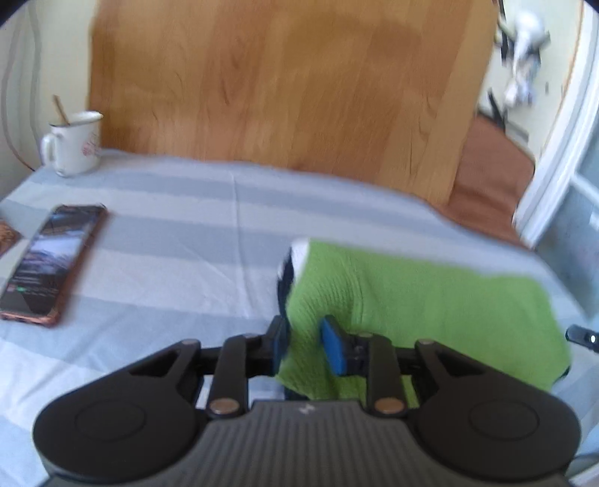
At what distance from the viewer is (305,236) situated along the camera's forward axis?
0.318m

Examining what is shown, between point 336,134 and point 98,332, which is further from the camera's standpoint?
point 336,134

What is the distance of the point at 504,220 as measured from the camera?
630mm

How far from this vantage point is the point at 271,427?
0.052m

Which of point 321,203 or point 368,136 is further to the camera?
point 368,136

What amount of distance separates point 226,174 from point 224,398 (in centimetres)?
39.2

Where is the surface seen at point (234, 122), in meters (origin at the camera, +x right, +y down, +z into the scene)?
(-0.120, -0.225, 0.417)

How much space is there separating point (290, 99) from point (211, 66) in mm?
145

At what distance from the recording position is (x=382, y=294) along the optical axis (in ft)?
0.575

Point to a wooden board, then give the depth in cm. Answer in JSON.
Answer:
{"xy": [281, 86], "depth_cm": 39.6}

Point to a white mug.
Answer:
[75,142]

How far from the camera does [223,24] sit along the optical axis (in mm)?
303

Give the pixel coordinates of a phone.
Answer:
[48,262]

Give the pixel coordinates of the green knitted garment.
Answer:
[412, 300]

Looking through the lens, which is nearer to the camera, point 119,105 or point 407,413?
point 407,413

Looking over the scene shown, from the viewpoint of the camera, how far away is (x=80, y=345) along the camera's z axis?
140 mm

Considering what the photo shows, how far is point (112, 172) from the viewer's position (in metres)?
0.322

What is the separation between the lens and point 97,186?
285 mm

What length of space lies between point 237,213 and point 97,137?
0.829ft

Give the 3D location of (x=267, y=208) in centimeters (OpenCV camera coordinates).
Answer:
(-4.9, -6.1, 34.9)

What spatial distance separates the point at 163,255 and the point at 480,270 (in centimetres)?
43.5
